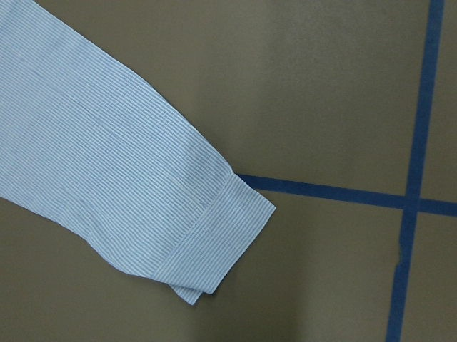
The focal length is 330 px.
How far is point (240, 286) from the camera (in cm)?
25.8
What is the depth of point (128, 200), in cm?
27.3
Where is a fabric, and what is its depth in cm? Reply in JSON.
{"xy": [101, 157], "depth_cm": 28.0}
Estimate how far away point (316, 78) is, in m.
0.253
